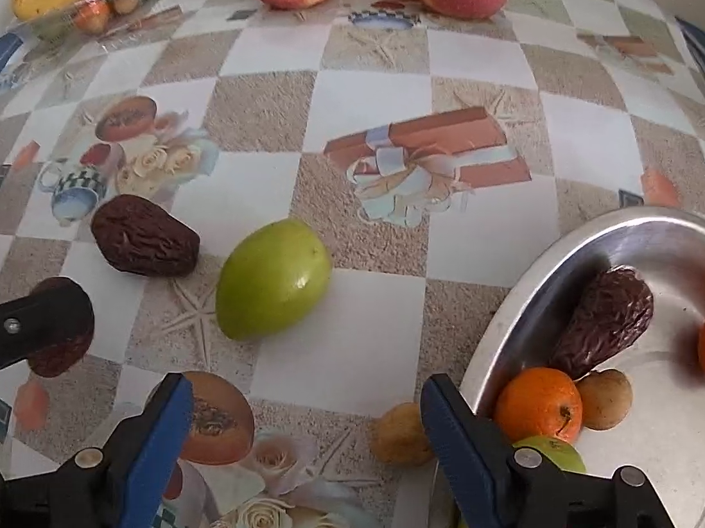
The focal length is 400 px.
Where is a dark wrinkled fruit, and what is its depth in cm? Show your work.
Location: (139, 237)
Endpoints: (128, 272), (161, 207)
Size in pixels = sqrt((161 - 128)**2 + (272 - 207)**2) = 73 px
True size ~ 3.3 cm
Distance from the camera = focal length * true size / size in pixels = 400 * 3.3 / 73 = 18.1 cm
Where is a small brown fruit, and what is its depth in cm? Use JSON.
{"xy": [607, 393], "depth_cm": 11.0}
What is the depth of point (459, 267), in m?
0.160
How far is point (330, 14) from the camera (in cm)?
24.3
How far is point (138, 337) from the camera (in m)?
0.174
